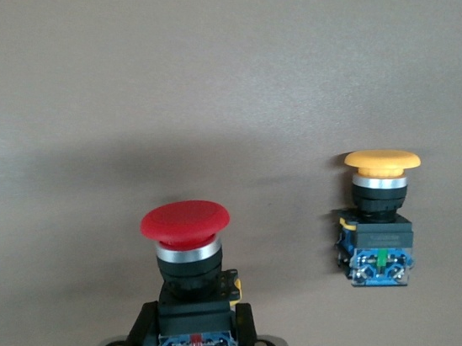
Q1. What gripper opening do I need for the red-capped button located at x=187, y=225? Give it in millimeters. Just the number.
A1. 36

